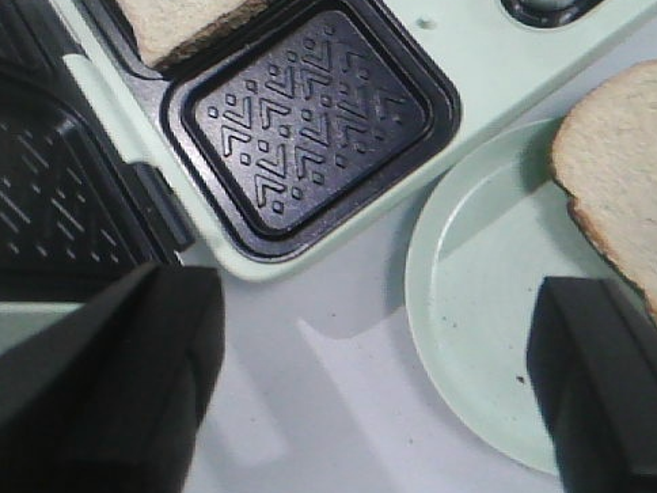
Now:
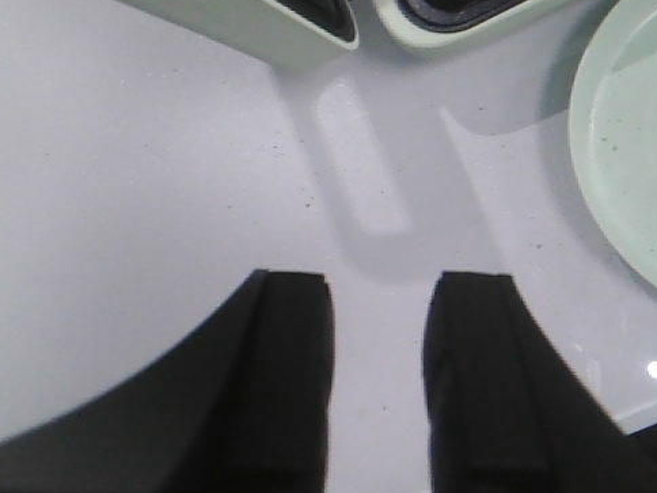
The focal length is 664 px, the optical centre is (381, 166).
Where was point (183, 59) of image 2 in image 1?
hidden
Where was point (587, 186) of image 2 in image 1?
[439, 374]
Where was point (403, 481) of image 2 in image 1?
out of view
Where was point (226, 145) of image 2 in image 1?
hidden
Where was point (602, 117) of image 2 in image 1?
[440, 303]
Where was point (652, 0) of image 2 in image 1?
[457, 193]
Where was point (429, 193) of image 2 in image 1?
[299, 409]
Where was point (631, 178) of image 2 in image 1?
[478, 355]
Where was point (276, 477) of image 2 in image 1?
on the gripper
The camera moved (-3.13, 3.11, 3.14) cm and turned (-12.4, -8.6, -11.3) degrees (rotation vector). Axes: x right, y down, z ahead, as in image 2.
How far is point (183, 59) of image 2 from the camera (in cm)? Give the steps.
Same point in image 1: hidden, so can't triangulate
Depth ~ 40.2 cm
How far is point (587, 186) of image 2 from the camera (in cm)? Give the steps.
Same point in image 1: (439, 374)
Lens distortion: small
Corrected for the turn = (439, 374) rotated by (12.4, 8.6, 11.3) degrees = (509, 244)
Disparity in x = 509 - 587 = -78 px
Pixels from centre = 509 - 381 = 128 px
Depth = (focal length * move right - pixels from centre * move ahead) / disparity = (664 * (-3.13) - 128 * 3.14) / (-78) = (-2078.32 - 401.92) / (-78) = -2480.24 / (-78) = 31.8 cm
